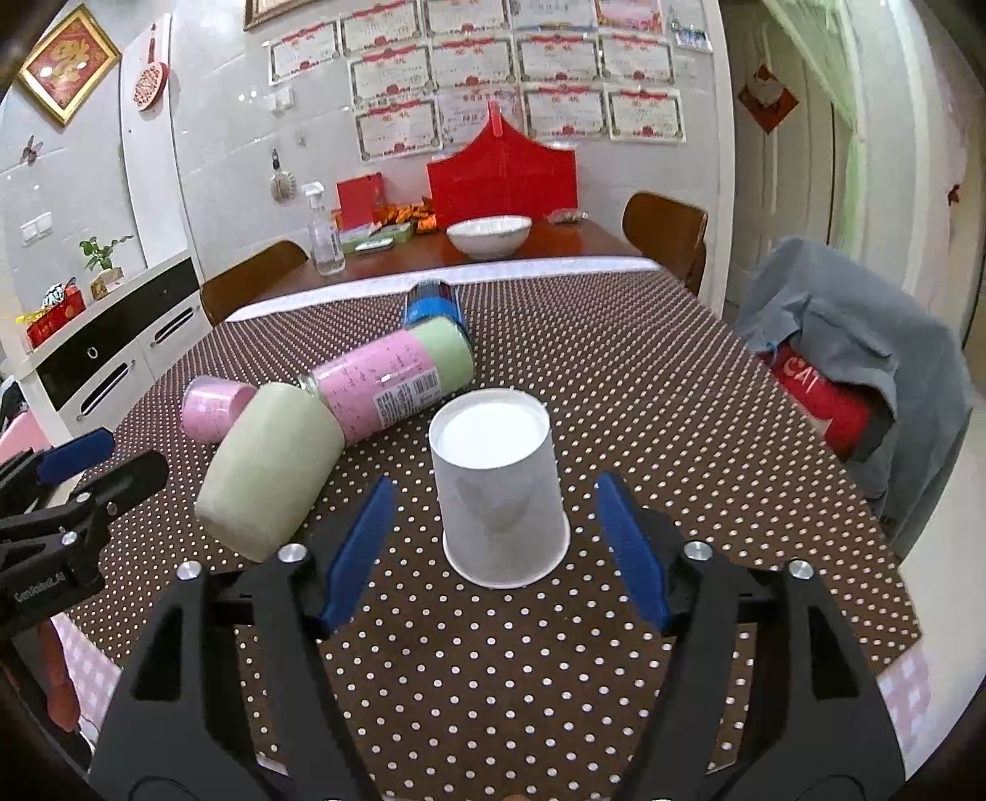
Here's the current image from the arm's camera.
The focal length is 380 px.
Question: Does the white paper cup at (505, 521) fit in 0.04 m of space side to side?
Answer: no

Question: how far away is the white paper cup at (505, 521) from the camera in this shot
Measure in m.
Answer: 0.160 m

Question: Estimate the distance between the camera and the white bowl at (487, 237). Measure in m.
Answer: 0.661 m

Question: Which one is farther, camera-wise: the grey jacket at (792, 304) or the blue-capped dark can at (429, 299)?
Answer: the grey jacket

